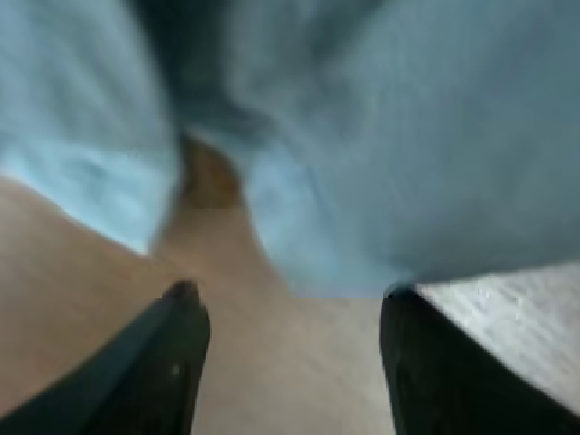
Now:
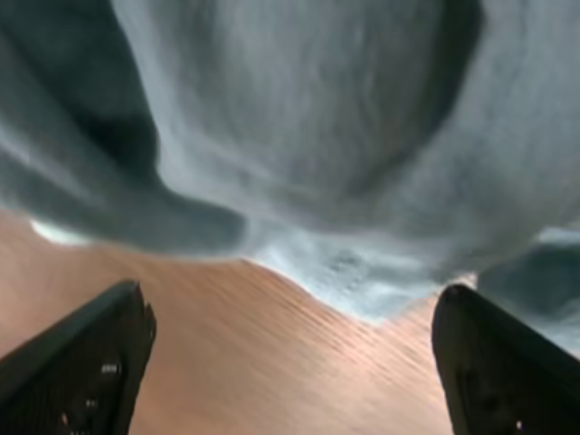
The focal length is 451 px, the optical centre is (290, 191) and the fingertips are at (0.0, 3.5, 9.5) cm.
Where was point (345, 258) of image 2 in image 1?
[84, 167]
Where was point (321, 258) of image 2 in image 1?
[59, 166]
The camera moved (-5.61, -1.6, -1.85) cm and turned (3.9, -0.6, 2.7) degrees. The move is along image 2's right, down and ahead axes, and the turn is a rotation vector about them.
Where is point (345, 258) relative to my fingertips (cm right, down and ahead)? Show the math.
Same point in image 1: (84, 167)
Lens distortion: small
With the camera's turn undone = (84, 167) rotated by (-3.9, 0.6, -2.7) degrees = (90, 207)
Parallax in x = 90 - 345 = -255 px
Pixels from centre = 90 - 290 = -200 px
Depth = (focal length * move right - pixels from centre * move ahead) / parallax = (451 * (-5.61) - (-200) * (-1.85)) / (-255) = (-2530.11 - 370) / (-255) = -2900.11 / (-255) = 11.4 cm
Right of the camera = (x - centre x) * depth / focal length = (345 - 290) * 11.4 / 451 = 1.4 cm
Down from the camera = (y - centre y) * depth / focal length = (258 - 191) * 11.4 / 451 = 1.7 cm
Offset = (right, down, depth) - fingertips = (1.4, 1.7, 11.4) - (0.0, 3.5, 9.5) = (1.4, -1.8, 1.9) cm
Between the fingers? no
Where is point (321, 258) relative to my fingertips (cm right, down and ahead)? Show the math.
Same point in image 1: (59, 166)
Lens distortion: small
With the camera's turn undone = (59, 166) rotated by (-3.9, 0.6, -2.7) degrees = (65, 207)
Parallax in x = 65 - 321 = -256 px
Pixels from centre = 65 - 290 = -225 px
Depth = (focal length * move right - pixels from centre * move ahead) / parallax = (451 * (-5.61) - (-225) * (-1.85)) / (-256) = (-2530.11 - 416.25) / (-256) = -2946.36 / (-256) = 11.5 cm
Right of the camera = (x - centre x) * depth / focal length = (321 - 290) * 11.5 / 451 = 0.8 cm
Down from the camera = (y - centre y) * depth / focal length = (258 - 191) * 11.5 / 451 = 1.7 cm
Offset = (right, down, depth) - fingertips = (0.8, 1.7, 11.5) - (0.0, 3.5, 9.5) = (0.8, -1.8, 2.0) cm
Between the fingers? no
